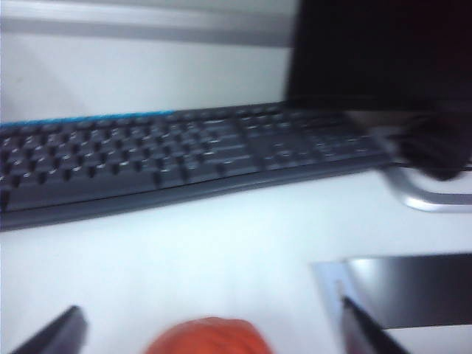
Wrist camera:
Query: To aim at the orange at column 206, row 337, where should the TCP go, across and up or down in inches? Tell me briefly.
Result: Just 0.3 inches to the left and 2.2 inches down.
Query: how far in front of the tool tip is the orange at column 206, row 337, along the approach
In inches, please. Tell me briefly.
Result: About 1.2 inches, forward only.
